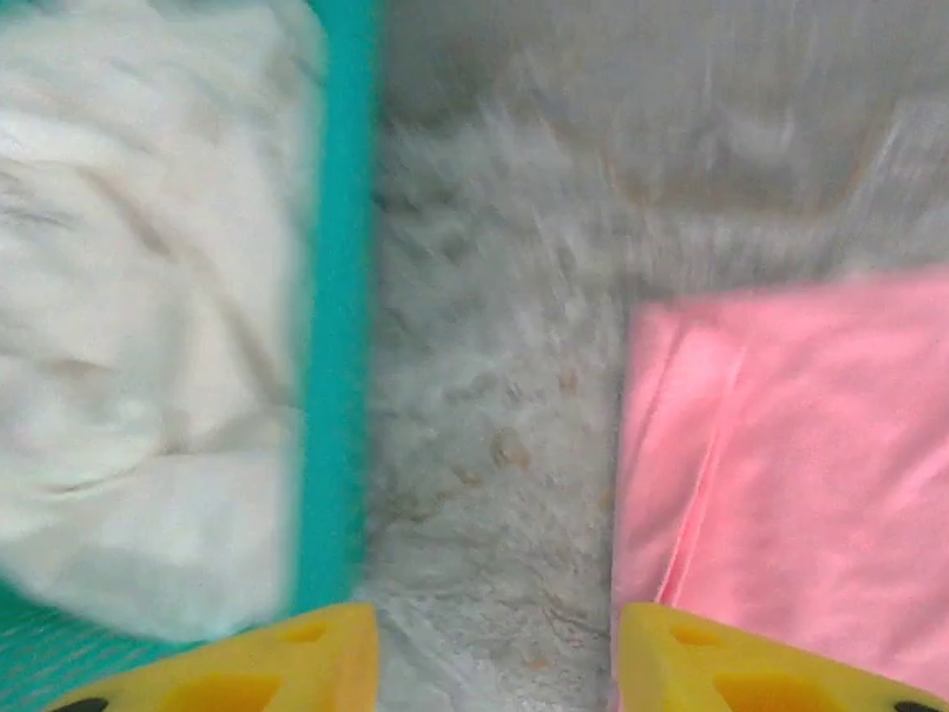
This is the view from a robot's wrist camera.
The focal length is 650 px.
<question>Is more or less of the pink cloth seen at (x=814, y=457) found on the photo's left half than on its right half?</question>
<answer>less</answer>
<question>If x were measured rightward from the left edge, which of the pink cloth seen at (x=814, y=457) and the image centre would have the higher x, the centre or the object?</question>
<answer>the object</answer>
